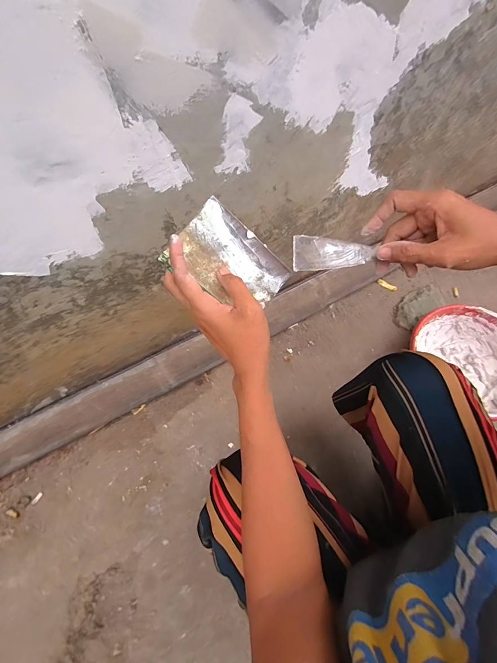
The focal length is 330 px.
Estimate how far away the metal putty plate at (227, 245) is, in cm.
34.6
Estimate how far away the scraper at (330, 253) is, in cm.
33.5
